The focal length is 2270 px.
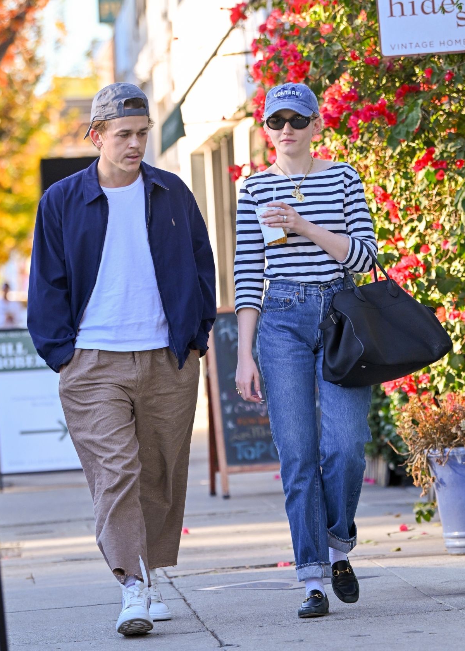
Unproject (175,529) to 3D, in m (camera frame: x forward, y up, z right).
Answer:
(8.83, -0.79, -0.22)

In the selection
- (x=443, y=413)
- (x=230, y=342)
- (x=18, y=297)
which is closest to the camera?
(x=443, y=413)

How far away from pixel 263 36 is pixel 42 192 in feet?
14.6

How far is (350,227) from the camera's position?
8.33m

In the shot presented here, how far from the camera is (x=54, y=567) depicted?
40.8 ft

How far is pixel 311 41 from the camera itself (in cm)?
1225

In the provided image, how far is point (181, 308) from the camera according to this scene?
27.3ft

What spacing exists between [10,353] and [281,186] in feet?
40.5

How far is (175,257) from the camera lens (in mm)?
8445

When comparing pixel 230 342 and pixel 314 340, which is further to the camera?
pixel 230 342

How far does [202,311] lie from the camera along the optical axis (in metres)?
8.63

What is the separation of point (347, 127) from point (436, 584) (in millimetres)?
3110

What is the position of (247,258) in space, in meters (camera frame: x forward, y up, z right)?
(8.39, 0.25, 0.06)

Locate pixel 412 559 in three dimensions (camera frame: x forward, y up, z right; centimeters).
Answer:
(1071, -110, 85)

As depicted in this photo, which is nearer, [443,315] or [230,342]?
[443,315]

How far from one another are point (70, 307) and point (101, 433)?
0.53m

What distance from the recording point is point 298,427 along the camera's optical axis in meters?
8.11

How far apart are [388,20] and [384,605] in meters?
2.99

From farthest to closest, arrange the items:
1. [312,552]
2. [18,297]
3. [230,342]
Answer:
1. [18,297]
2. [230,342]
3. [312,552]

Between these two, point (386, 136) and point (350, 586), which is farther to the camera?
point (386, 136)

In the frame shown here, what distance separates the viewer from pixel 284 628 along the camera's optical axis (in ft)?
26.5

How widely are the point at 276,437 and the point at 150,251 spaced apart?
835 millimetres

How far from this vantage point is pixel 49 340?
8.22 m
